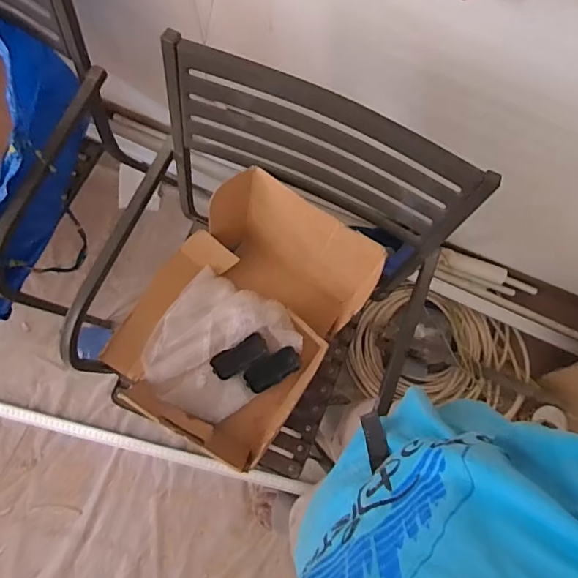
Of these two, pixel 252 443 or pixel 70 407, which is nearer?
pixel 252 443

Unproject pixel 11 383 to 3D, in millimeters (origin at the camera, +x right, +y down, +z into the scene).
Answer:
(-771, 261, 1253)

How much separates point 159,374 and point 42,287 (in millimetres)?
655

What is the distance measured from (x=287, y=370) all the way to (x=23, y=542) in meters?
0.904

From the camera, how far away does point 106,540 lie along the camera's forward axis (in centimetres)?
118.1

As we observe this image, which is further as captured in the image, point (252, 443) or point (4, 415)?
point (4, 415)

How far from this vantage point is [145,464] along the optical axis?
4.036 feet

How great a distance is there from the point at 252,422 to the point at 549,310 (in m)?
0.949

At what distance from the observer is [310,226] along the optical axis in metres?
0.808

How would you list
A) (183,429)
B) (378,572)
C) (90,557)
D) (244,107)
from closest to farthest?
(378,572), (244,107), (183,429), (90,557)

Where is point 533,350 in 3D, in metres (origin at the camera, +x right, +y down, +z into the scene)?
(0.696, 0.176, 1.282)

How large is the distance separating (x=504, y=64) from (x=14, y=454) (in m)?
1.426

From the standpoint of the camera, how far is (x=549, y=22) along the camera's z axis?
0.574 meters

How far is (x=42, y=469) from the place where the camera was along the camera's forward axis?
1223 mm

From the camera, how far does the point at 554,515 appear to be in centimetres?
22.6

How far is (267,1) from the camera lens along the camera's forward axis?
27.67 inches

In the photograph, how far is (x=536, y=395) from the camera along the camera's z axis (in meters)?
1.276

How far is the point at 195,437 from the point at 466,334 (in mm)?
828

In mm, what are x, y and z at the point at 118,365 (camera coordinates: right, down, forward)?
(-323, 145, 852)

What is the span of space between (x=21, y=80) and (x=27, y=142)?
0.106 m

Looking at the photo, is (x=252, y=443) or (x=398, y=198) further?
(x=252, y=443)

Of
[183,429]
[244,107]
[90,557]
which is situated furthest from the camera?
[90,557]

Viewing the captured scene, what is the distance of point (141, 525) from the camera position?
120.4 cm
